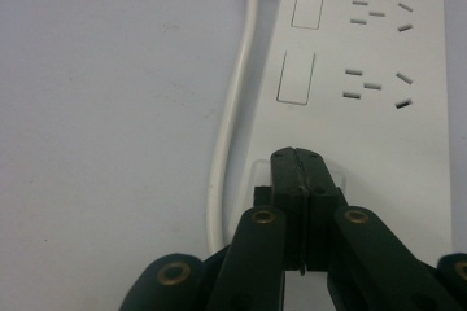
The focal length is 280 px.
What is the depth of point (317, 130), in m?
0.120
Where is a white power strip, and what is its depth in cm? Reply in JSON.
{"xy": [353, 104], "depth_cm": 12.3}
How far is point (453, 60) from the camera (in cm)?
16.1
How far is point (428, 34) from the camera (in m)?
0.138
